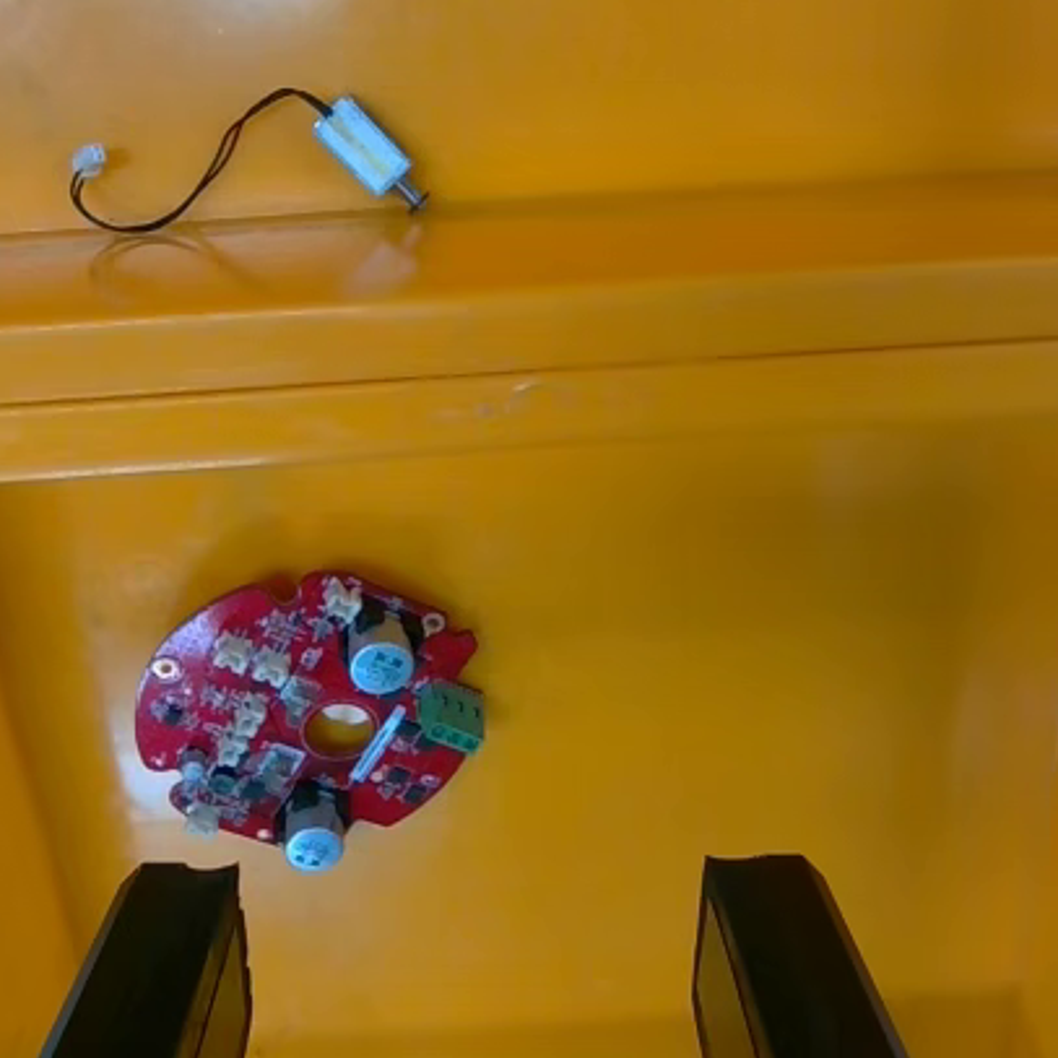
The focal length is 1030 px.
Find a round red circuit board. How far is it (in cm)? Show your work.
Location: (305, 713)
Edges: (172, 807), (446, 613)
Apparent size = sqrt((446 - 172)^2 + (807 - 613)^2) = 336 px
Real size ≈ 9.5 cm
Distance from the camera = focal length * real size / apparent size = 1030 * 9.5 / 336 = 29.1 cm
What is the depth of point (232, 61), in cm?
22.5
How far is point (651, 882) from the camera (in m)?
0.310
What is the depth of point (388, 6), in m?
0.222
